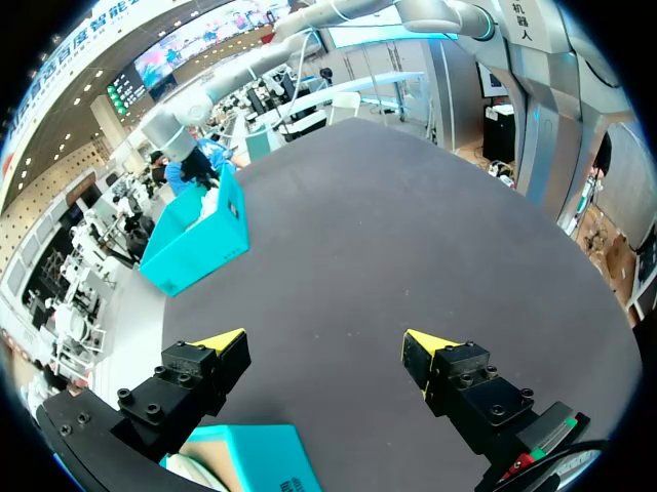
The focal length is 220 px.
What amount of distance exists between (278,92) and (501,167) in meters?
3.066

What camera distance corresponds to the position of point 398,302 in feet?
1.050

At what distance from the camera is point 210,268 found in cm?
51.2

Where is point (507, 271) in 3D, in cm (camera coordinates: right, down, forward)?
(31.0, 3.4, 27.5)

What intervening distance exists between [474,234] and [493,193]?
0.155 meters

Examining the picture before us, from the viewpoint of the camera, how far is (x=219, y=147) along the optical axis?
132.3 centimetres

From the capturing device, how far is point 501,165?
1388 mm

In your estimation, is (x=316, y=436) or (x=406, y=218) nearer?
(x=316, y=436)

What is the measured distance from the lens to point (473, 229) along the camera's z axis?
0.352m

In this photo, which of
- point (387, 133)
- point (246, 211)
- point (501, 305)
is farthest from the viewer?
point (387, 133)

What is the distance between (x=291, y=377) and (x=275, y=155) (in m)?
0.921

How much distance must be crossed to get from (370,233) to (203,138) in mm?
1481

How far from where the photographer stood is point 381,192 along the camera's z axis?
506 mm

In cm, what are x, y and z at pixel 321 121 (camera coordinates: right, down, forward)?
(-7.3, -199.6, 291.5)

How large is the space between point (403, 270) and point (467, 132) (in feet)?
7.041

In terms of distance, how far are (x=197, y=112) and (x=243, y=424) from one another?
0.721m

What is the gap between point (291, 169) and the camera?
2.466 ft

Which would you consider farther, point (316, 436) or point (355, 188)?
point (355, 188)

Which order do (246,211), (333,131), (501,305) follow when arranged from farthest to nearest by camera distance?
(333,131)
(246,211)
(501,305)

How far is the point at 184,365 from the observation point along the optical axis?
60 mm

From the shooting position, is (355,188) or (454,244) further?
(355,188)

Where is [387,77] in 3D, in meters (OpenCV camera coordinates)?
(0.689, -1.968, 1.800)

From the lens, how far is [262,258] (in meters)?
0.487
